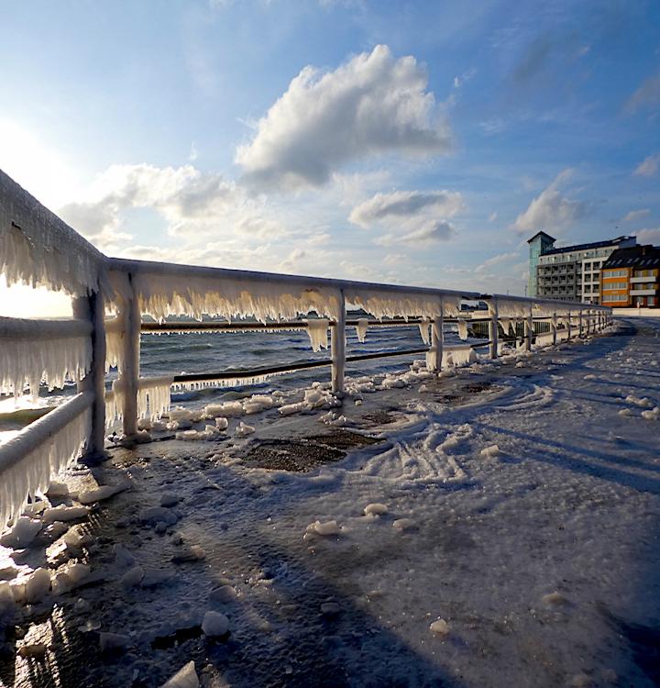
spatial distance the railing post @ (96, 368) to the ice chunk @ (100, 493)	74 centimetres.
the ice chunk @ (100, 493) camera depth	208 centimetres.
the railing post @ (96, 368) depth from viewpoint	255 centimetres.
